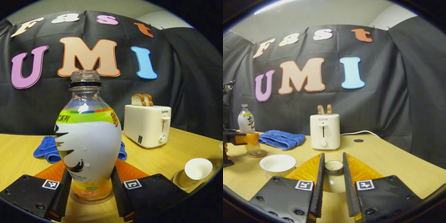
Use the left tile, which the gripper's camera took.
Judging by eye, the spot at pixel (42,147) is 25.7 cm from the camera.
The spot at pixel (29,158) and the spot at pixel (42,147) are 6.8 cm apart.
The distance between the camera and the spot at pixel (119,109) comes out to 59.7 cm.
